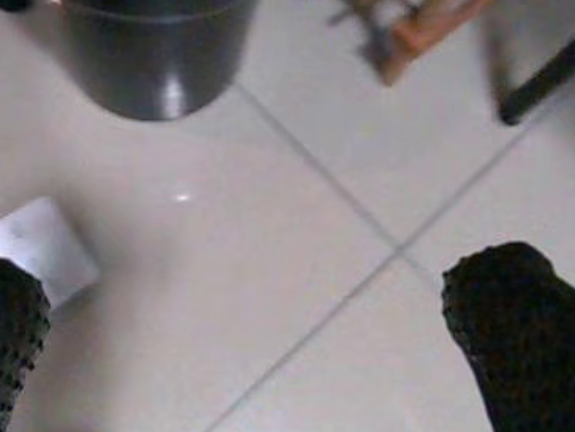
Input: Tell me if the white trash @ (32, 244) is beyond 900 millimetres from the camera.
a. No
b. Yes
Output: a
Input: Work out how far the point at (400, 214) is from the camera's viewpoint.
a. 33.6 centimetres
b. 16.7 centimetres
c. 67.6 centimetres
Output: c
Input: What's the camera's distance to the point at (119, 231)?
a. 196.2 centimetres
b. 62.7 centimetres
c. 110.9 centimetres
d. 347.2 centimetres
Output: b
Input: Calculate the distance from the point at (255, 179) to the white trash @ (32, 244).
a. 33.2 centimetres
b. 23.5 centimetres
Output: b
